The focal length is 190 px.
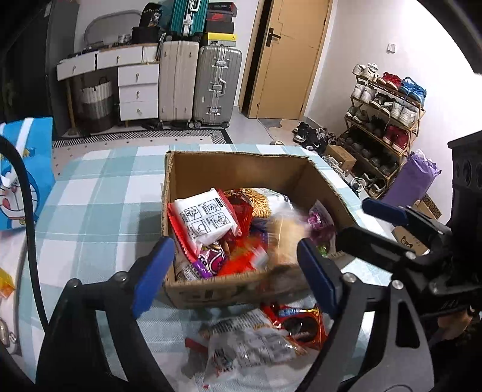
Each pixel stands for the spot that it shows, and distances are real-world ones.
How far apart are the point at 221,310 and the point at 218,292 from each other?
0.091 metres

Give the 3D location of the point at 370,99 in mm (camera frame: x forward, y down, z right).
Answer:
(1397, -954, 1415)

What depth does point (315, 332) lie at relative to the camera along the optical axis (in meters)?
0.168

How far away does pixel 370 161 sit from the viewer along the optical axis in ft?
4.940

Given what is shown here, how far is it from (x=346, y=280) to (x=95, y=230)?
358mm

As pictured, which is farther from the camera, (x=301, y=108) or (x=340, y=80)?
(x=301, y=108)

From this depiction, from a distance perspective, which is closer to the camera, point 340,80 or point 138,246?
point 138,246

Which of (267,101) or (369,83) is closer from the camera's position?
(369,83)

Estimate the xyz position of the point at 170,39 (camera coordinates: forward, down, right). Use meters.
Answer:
(1.302, -1.489, -0.647)

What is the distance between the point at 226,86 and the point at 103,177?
1.773m

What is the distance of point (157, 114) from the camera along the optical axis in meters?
1.736

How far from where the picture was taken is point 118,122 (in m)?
1.743

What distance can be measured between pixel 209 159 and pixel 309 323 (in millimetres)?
270

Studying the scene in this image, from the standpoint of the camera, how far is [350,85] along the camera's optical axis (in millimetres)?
1953

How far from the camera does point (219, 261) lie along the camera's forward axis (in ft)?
0.616

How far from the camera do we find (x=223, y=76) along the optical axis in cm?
166.8

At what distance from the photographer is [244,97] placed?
2529 millimetres
